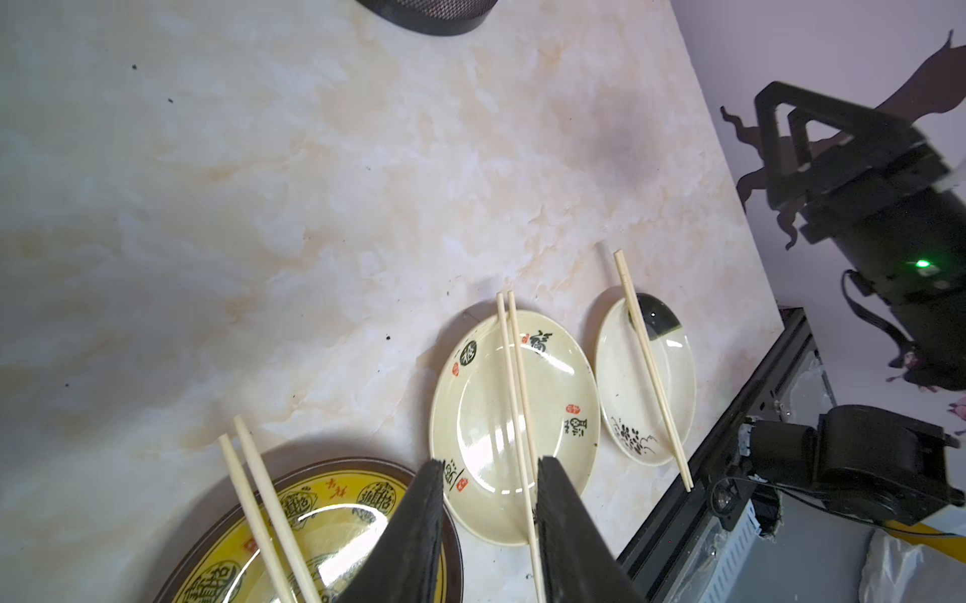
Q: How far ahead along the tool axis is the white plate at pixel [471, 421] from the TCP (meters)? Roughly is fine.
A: 0.11 meters
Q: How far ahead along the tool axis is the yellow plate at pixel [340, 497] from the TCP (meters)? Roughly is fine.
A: 0.06 meters
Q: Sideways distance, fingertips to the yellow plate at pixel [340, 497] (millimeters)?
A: 84 millimeters to the left
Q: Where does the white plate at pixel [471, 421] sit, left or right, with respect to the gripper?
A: Left
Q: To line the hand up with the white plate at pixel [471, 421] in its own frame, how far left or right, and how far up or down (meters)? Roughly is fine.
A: 0.01 meters to the left and 0.10 meters down
